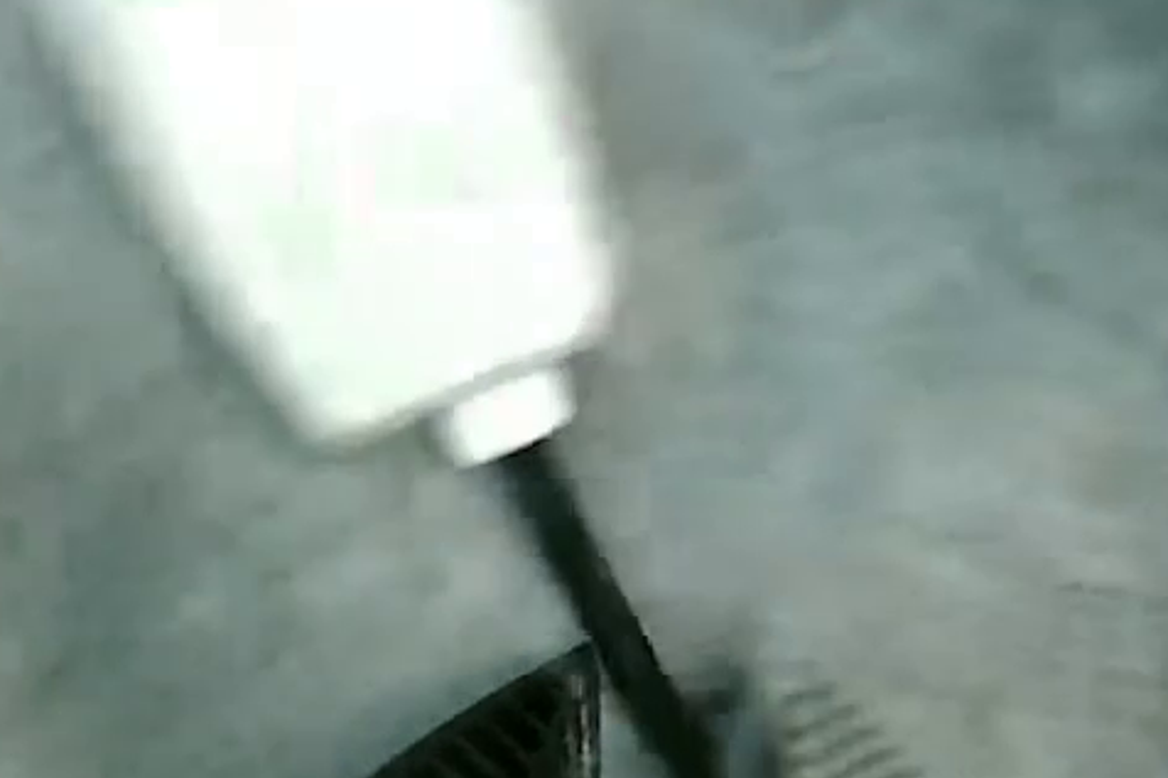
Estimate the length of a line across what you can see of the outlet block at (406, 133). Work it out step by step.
Physical size ≈ 4.0 cm
Opposite edges: (153, 229), (564, 74)
Size in pixels = √((564 - 153)² + (229 - 74)²) = 439 px
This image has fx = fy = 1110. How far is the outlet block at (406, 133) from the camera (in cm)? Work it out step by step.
Depth = focal length × physical size / size in pixels = 1110 × 4.0 / 439 = 10.1 cm
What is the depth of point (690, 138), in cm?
9.3
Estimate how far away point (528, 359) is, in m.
0.101
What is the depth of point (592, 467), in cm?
10.5
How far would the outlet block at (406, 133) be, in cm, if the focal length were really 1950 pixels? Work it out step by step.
Depth = focal length × physical size / size in pixels = 1950 × 4.0 / 439 = 17.8 cm
